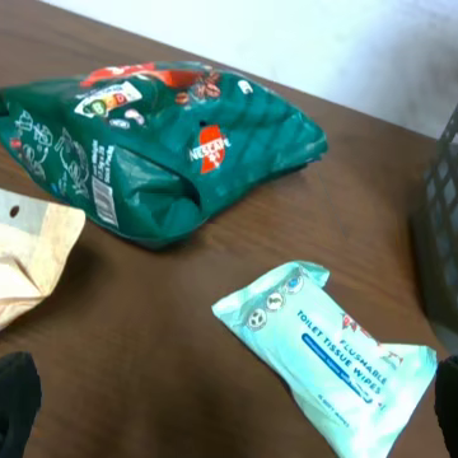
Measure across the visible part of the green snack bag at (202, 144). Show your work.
Physical size ~ 22.9 cm
Endpoints: (32, 177), (313, 123)
Apparent size = sqrt((313 - 32)**2 + (177 - 123)**2) = 286 px
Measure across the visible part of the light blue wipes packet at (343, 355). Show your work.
Physical size ~ 11.6 cm
Endpoints: (270, 271), (404, 424)
Apparent size = sqrt((404 - 270)**2 + (424 - 271)**2) = 203 px
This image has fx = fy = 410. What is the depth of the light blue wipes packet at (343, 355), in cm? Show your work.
Distance = focal length * physical size / apparent size = 410 * 11.6 / 203 = 23.4 cm
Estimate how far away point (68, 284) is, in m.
0.266
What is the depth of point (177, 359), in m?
0.248
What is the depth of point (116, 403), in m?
0.221
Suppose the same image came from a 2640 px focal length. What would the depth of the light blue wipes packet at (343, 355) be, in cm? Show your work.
Distance = focal length * physical size / apparent size = 2640 * 11.6 / 203 = 150.9 cm
